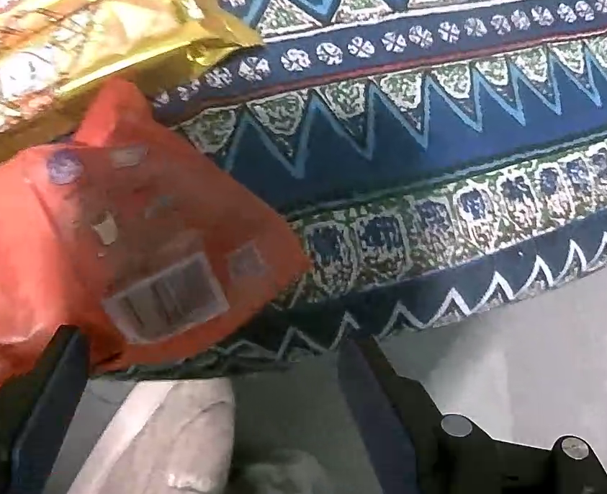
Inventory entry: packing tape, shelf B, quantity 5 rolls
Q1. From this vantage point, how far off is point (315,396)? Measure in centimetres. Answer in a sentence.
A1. That's 60.4cm.

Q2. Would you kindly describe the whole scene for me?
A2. A orange-red plastic packet with a barcode label and a shiny gold package lie on the left side of a patterned blue cloth. Dark gripper fingers reach in from the bottom edge. Below the cloth there is a plain grey surface and a pale, whitish object between the fingers.

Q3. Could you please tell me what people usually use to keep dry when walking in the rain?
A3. An umbrella or a raincoat

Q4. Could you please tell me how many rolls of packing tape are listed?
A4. The entry lists 5 rolls of packing tape.

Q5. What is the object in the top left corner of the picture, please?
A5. It looks like a shiny gold-coloured wrapper or packet.

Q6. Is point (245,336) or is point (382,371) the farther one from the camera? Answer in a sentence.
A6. Point (245,336) is further.

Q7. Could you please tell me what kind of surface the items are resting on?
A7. They are resting on a patterned cloth, mostly blue with zigzag and floral bands.

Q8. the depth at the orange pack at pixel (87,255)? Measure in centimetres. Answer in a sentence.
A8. The depth is 11.3cm.

